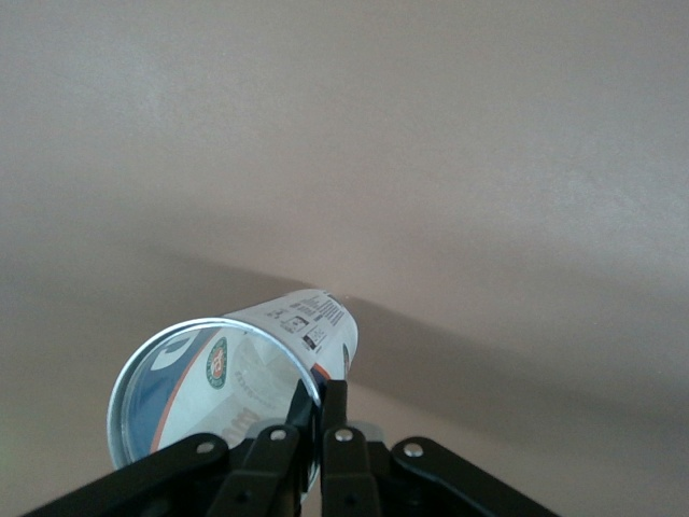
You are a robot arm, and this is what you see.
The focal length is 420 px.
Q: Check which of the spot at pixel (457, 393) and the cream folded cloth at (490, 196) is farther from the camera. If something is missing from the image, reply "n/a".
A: n/a
